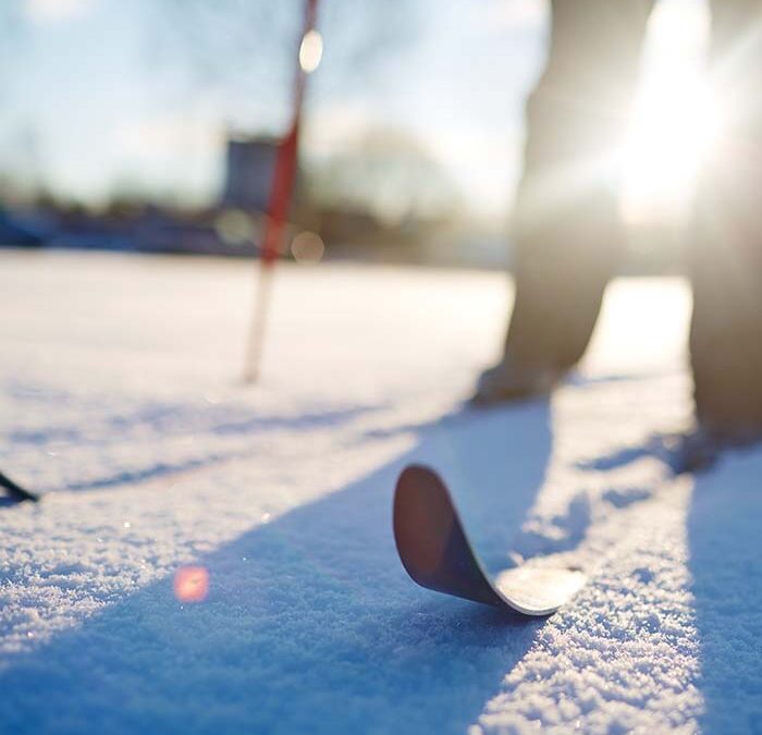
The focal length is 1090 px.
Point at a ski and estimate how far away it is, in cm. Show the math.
Position in the image: (458, 559)
Opposite edges: (395, 506), (554, 611)
Size in the image = √((554 - 395)² + (611 - 506)²) = 191 px
Real size ≈ 10.5 cm
Depth = focal length × real size / size in the image = 1090 × 10.5 / 191 = 59.9 cm
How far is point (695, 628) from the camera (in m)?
0.627
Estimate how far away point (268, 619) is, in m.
0.613
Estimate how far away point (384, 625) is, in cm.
61.7
